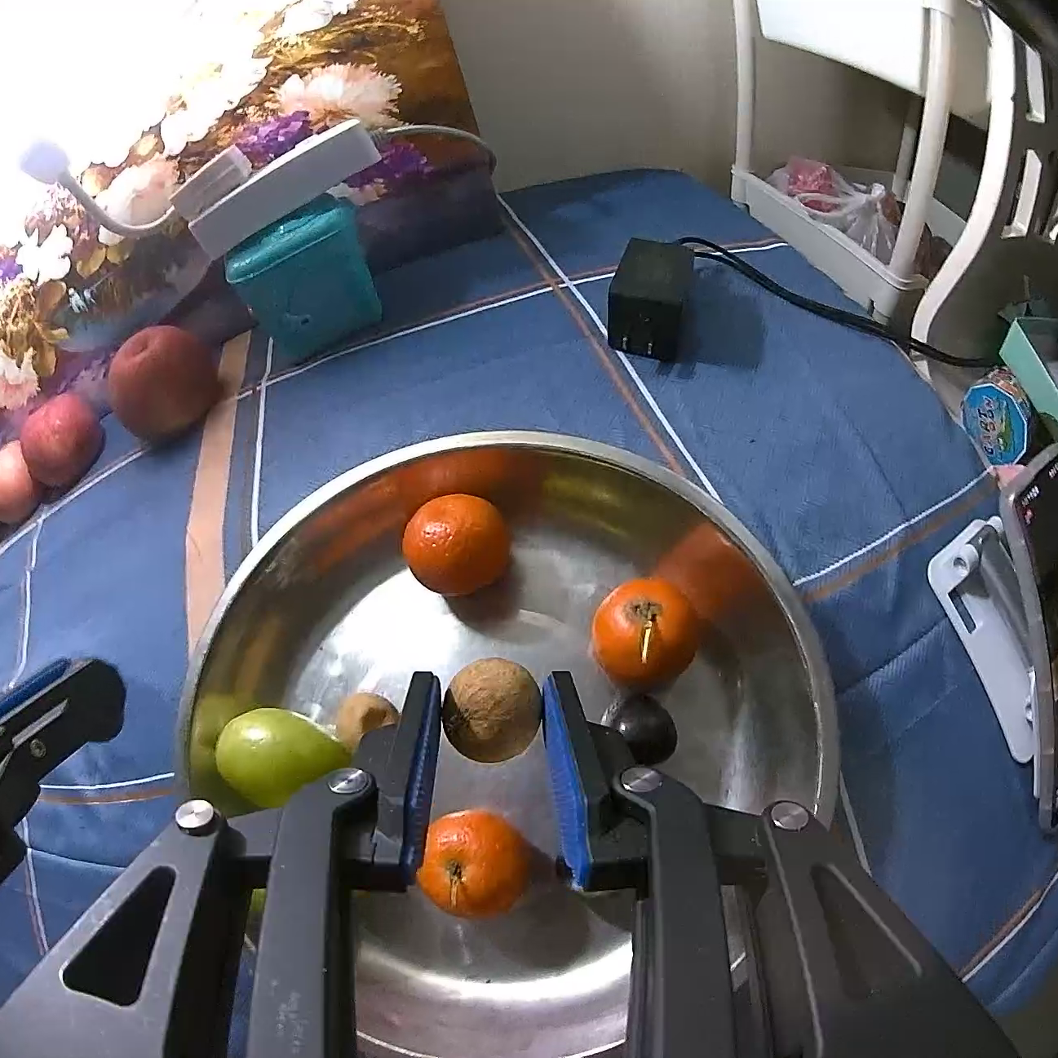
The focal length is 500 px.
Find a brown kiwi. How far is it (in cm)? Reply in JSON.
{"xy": [493, 710], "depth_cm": 11.4}
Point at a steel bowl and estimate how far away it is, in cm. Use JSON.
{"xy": [774, 569], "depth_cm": 14.7}
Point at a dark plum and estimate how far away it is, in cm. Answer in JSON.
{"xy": [644, 726], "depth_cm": 14.7}
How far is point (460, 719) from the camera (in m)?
0.117
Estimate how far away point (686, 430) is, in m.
0.214
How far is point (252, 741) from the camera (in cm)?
15.4
